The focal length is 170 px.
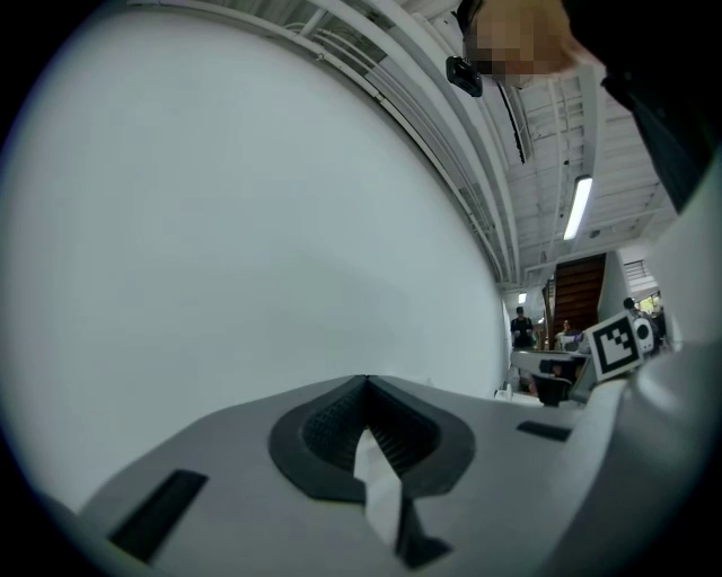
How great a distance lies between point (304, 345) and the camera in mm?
304

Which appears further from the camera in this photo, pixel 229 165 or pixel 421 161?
pixel 421 161

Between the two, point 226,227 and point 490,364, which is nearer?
point 226,227

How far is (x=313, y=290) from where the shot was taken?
342mm

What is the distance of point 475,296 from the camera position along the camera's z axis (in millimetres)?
1370

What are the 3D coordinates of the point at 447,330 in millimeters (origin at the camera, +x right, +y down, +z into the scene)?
(421, 216, 780)

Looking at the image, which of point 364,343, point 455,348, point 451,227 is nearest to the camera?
point 364,343

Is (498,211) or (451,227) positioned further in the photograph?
(498,211)

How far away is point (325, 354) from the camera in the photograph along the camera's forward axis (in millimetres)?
329

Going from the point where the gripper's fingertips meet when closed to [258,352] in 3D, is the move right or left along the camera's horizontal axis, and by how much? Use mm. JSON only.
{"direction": "left", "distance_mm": 180}

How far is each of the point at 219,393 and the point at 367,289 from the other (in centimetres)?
38.2

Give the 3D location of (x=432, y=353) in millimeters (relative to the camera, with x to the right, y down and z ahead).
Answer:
(286, 269, 638)

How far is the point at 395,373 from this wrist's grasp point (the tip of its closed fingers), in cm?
40.9

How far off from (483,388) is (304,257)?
1.87m

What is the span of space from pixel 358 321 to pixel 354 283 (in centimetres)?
9.5

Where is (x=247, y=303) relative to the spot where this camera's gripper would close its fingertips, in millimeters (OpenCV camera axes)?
(-199, -26, 142)

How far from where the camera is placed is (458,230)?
54.50 inches

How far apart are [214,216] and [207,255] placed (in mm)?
74

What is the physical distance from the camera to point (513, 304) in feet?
14.59

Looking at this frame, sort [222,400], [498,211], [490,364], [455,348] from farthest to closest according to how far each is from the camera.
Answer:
[490,364]
[498,211]
[455,348]
[222,400]

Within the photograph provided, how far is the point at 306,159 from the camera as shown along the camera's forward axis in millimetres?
390

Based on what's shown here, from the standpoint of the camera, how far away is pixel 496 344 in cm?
213.9

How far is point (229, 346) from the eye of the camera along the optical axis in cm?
21.9

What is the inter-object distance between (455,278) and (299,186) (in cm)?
101.5

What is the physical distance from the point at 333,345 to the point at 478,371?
1448 mm

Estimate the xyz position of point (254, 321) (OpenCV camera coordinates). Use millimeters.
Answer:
(-180, 58, 254)

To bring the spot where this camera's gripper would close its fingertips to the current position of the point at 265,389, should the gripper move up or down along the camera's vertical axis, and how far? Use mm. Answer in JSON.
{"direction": "down", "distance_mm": 118}
